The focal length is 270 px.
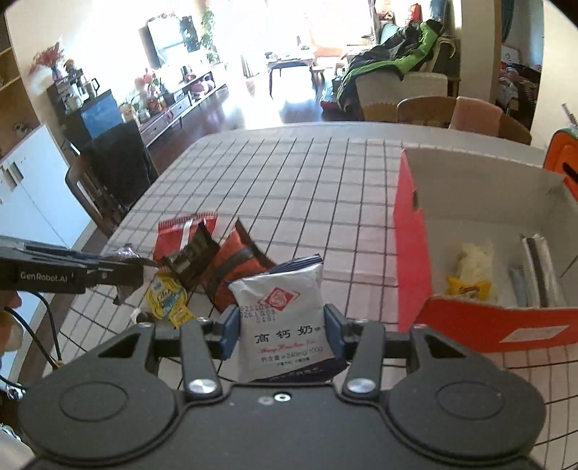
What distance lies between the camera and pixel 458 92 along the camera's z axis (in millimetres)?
1434

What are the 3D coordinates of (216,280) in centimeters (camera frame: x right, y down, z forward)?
(-6.8, 3.5, 26.8)

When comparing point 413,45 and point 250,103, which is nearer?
point 413,45

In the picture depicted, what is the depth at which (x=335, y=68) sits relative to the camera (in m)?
3.29

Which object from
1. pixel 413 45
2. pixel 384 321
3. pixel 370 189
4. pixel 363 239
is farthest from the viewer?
pixel 413 45

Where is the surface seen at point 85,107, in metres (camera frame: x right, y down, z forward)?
(-1.498, -1.033, 1.416)

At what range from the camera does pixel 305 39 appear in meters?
3.27

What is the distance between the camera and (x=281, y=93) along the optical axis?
317.7 centimetres

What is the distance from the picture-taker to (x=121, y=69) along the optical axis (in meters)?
2.02

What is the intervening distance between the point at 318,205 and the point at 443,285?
0.21m

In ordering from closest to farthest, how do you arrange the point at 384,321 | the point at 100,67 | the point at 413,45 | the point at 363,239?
1. the point at 384,321
2. the point at 363,239
3. the point at 413,45
4. the point at 100,67

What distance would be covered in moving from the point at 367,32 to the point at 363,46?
0.42m

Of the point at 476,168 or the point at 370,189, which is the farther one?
the point at 370,189

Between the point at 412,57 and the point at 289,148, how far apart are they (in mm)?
1570

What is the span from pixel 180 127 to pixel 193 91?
0.61m

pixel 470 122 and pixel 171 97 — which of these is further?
pixel 171 97

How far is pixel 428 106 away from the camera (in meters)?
0.61

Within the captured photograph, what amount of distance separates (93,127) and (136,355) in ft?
7.37

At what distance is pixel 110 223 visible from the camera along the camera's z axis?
103.3 centimetres

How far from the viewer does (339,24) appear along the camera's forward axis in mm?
3089

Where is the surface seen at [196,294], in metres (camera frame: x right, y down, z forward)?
(-0.110, 0.062, 0.325)

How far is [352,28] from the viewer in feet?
10.20

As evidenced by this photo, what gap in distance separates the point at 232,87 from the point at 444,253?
4370 mm
